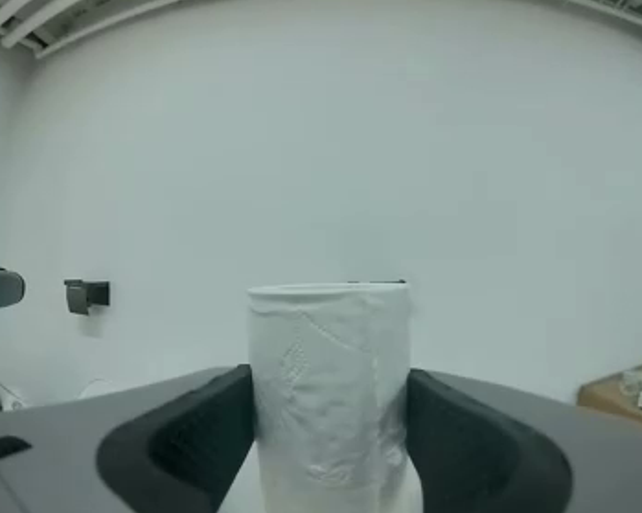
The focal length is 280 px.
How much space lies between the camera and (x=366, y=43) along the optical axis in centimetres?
93.0

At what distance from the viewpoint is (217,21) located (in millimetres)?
1009

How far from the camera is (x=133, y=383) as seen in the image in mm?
964

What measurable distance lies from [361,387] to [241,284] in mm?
880

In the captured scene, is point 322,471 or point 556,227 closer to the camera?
point 322,471

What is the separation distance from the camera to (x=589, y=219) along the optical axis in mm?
810

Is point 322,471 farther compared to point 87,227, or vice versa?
point 87,227

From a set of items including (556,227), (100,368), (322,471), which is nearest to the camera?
(322,471)

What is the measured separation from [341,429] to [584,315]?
1231mm

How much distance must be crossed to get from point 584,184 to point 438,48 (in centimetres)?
82.0

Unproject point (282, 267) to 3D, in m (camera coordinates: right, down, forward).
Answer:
(-0.128, 0.037, 0.919)

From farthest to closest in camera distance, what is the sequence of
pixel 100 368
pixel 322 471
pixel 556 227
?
1. pixel 100 368
2. pixel 556 227
3. pixel 322 471

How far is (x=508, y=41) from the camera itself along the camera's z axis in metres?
0.867

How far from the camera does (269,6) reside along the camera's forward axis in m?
0.987

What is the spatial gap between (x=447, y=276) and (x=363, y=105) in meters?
0.677

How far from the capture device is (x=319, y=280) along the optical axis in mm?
905

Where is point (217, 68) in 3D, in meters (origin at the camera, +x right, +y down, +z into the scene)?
(-0.448, -0.780, 0.990)

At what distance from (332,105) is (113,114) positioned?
102.2cm

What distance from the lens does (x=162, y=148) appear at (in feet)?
3.253

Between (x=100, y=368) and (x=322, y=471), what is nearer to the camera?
(x=322, y=471)

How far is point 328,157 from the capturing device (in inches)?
36.02

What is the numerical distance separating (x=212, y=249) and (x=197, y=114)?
549 mm

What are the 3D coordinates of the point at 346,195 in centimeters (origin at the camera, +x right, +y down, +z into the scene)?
(8.5, -20.2, 90.3)
